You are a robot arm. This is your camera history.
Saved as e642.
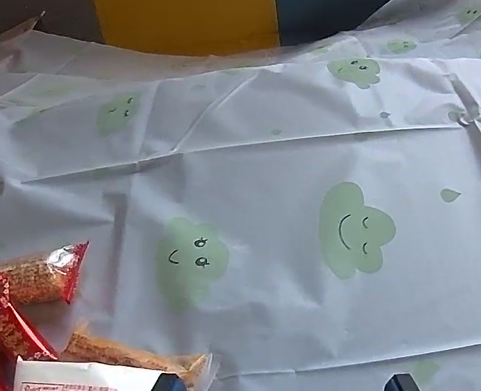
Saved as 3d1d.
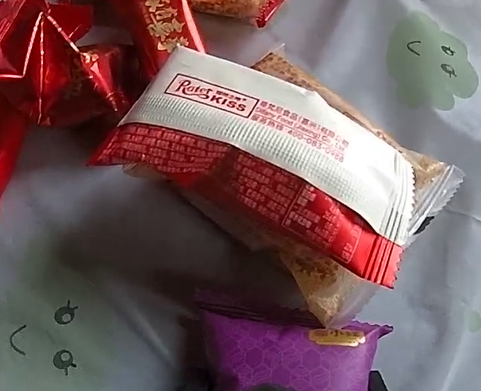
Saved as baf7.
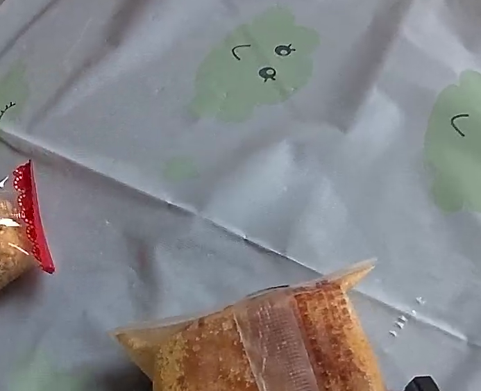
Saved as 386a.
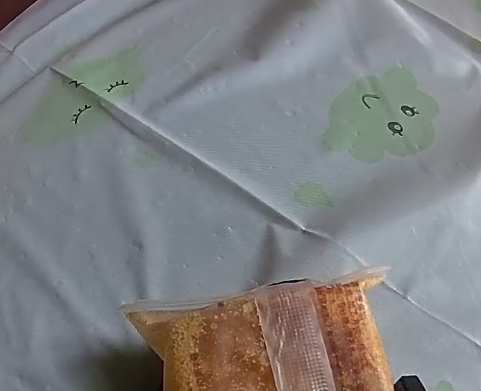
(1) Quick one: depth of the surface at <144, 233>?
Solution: Roughly 150 millimetres
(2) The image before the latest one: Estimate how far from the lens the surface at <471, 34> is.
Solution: Roughly 164 millimetres
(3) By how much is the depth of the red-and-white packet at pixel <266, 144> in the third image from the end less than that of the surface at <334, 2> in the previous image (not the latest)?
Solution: 75 millimetres
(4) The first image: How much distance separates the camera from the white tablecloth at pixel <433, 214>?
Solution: Roughly 239 millimetres
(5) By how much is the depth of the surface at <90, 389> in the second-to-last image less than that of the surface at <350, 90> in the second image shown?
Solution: 42 millimetres
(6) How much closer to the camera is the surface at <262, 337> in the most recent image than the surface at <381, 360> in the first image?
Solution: 85 millimetres
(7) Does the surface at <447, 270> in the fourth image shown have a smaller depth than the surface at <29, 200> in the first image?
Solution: Yes
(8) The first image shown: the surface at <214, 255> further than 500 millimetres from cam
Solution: No
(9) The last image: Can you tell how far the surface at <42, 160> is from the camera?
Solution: Roughly 171 millimetres
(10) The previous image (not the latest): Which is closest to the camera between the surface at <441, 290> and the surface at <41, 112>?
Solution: The surface at <441, 290>
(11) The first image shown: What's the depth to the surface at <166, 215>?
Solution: Roughly 276 millimetres
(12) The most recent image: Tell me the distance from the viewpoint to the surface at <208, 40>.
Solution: Roughly 210 millimetres
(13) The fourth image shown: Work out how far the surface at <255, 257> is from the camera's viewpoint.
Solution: Roughly 143 millimetres
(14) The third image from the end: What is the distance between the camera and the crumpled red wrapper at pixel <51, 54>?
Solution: Roughly 127 millimetres
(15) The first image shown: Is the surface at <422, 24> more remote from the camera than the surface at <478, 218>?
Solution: Yes
